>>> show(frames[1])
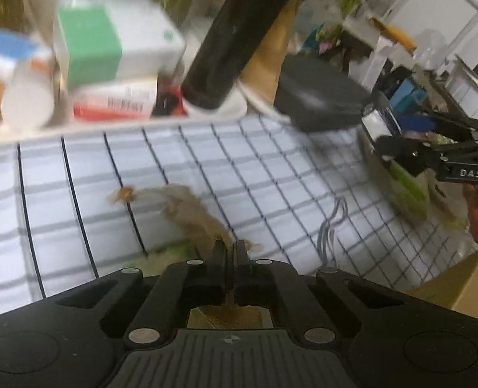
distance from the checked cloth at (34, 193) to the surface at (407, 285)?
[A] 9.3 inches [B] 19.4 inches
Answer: B
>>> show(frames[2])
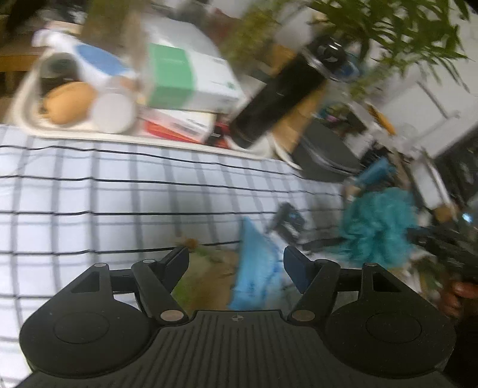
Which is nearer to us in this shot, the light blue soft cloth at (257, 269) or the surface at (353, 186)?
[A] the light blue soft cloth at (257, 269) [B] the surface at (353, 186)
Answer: A
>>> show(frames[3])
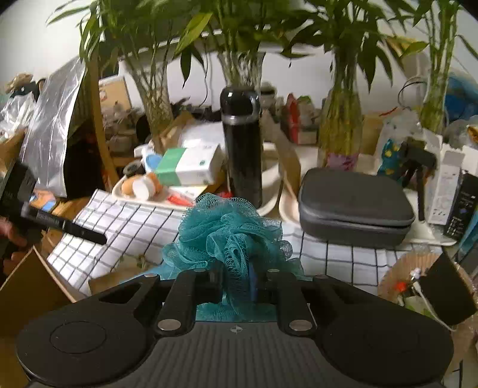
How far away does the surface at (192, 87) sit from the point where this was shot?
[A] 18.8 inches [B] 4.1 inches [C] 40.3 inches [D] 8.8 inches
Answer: C
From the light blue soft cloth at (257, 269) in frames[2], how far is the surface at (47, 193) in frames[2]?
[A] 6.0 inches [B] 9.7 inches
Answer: B
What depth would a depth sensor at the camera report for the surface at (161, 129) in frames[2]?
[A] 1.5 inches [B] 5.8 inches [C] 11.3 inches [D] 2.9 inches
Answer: C
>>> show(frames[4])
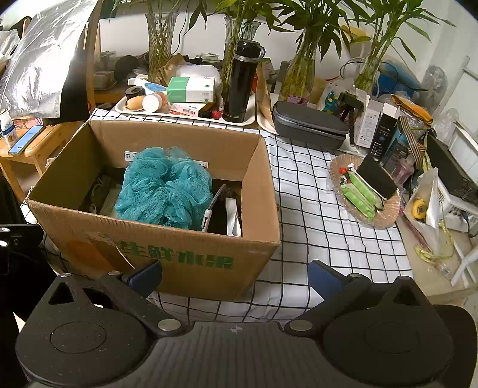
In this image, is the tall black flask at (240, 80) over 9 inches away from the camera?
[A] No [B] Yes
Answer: B
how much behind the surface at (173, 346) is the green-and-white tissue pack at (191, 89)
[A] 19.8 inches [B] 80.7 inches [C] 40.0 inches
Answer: A
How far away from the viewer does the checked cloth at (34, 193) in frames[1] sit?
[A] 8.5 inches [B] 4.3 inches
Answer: A
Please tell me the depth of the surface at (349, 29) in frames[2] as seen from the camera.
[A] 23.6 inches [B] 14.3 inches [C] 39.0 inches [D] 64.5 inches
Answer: B
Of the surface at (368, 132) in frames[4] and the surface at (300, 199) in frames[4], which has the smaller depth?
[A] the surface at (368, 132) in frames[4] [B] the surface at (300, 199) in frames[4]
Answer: B
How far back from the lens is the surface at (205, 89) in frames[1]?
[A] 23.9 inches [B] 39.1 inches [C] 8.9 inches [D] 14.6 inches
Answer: D
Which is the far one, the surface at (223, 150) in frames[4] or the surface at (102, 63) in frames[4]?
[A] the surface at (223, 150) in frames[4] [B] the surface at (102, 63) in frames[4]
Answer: B
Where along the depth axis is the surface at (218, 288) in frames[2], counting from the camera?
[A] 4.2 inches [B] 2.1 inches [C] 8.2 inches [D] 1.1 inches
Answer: C
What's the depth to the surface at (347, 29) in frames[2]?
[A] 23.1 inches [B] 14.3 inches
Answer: B
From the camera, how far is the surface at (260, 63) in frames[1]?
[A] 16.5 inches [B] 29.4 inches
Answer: A
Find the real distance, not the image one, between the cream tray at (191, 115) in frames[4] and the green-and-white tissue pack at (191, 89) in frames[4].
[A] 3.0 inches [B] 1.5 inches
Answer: A
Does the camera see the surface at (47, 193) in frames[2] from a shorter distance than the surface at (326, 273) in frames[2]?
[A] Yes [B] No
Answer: B
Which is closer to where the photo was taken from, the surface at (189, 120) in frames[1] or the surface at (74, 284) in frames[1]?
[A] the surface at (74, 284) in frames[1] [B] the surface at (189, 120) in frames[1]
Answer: A
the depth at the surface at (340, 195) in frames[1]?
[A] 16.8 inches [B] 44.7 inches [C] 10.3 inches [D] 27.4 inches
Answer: A
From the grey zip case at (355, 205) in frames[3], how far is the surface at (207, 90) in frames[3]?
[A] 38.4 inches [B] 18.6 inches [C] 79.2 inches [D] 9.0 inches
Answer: A
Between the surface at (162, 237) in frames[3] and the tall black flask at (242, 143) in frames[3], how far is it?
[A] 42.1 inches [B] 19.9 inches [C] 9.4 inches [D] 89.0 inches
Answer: C
